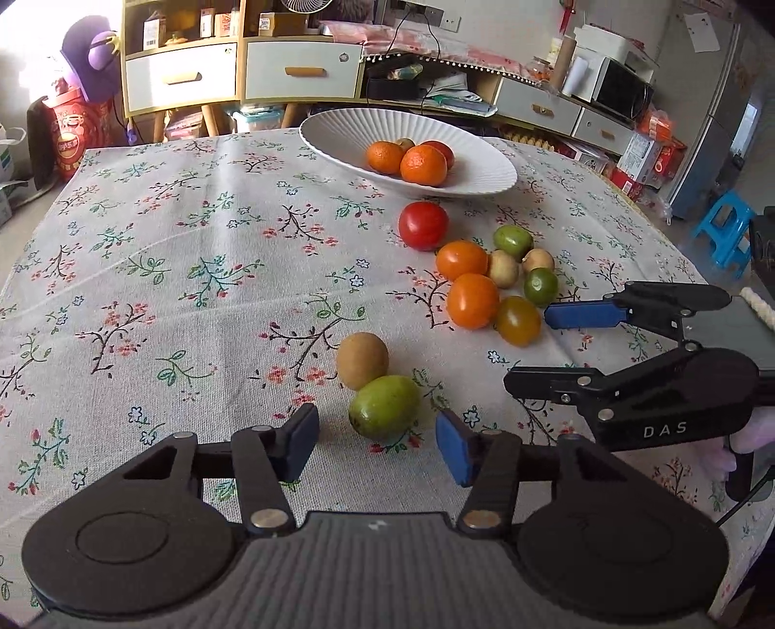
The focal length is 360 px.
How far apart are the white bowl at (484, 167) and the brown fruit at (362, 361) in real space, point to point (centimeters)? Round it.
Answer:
Approximately 27 centimeters
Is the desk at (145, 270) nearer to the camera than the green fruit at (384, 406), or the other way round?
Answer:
The green fruit
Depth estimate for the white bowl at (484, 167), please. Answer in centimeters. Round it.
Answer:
Approximately 33 centimeters
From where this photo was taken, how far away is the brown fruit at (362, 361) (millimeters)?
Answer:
Approximately 165 millimeters
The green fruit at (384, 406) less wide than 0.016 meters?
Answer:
No
